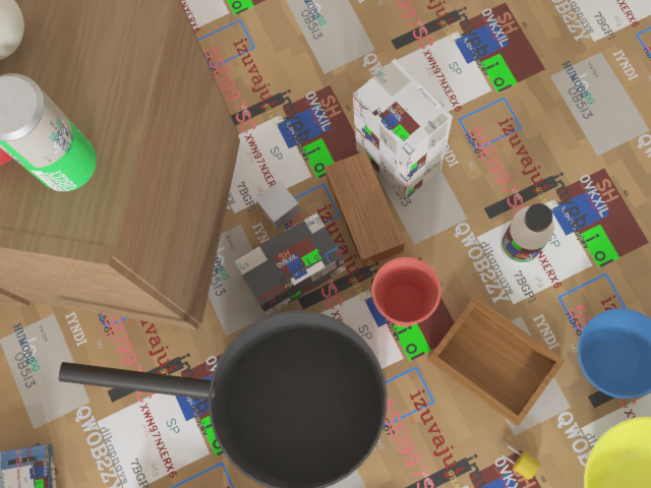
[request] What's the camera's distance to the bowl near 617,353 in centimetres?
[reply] Roughly 109.6 cm.
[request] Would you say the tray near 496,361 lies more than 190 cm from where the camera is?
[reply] No
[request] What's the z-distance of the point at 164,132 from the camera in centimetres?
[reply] 85.0 cm, roughly.
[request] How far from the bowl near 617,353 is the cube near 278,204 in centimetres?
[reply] Roughly 45.7 cm in a straight line.
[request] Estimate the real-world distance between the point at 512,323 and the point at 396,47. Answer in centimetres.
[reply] It comes to 40.6 cm.
